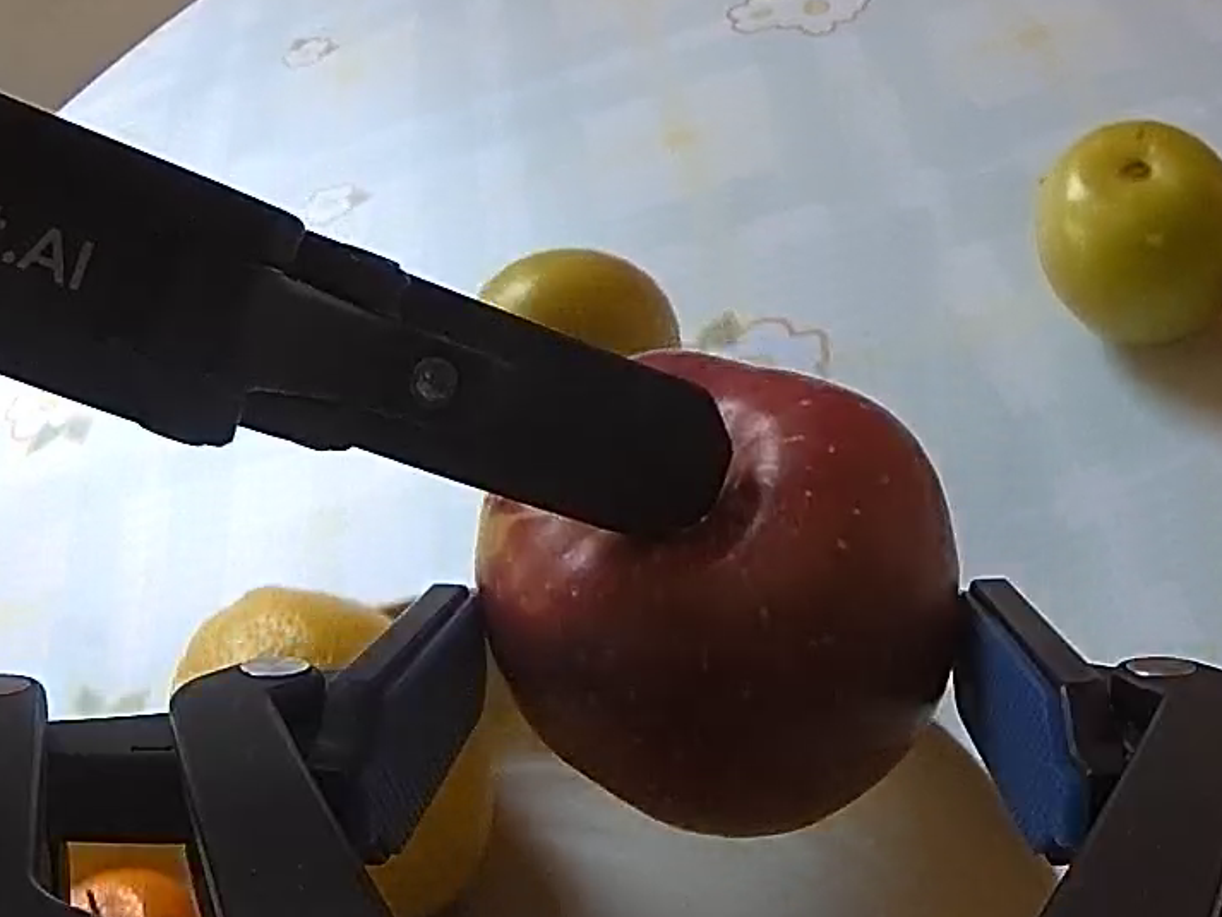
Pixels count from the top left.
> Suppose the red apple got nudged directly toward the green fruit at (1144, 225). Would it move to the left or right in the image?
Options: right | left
right
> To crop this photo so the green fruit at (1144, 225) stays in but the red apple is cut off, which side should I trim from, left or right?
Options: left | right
left
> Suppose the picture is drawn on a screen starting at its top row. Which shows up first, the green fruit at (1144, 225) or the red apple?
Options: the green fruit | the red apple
the green fruit
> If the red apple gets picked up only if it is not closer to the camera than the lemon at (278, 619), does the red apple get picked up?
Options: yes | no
no
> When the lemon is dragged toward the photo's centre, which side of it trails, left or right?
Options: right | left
left
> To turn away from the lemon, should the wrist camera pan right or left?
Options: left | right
right
